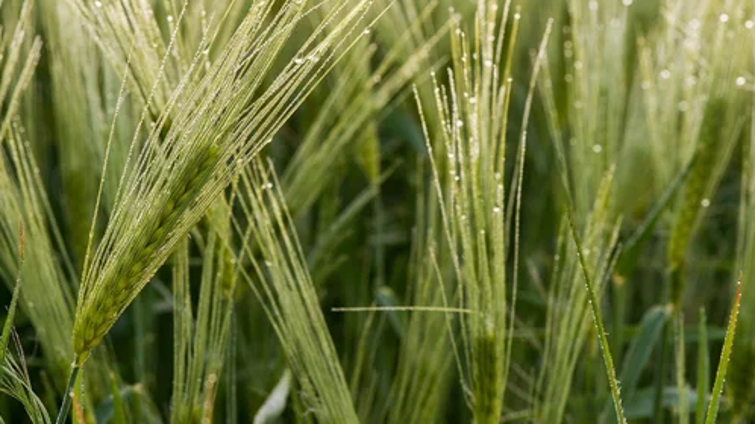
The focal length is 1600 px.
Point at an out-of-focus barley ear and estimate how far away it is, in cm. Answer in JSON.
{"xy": [695, 193], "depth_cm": 63.6}
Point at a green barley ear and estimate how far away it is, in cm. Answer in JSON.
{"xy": [231, 102], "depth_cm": 45.0}
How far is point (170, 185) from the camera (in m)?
0.44
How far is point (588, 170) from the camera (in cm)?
62.8
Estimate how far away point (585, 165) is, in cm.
62.9
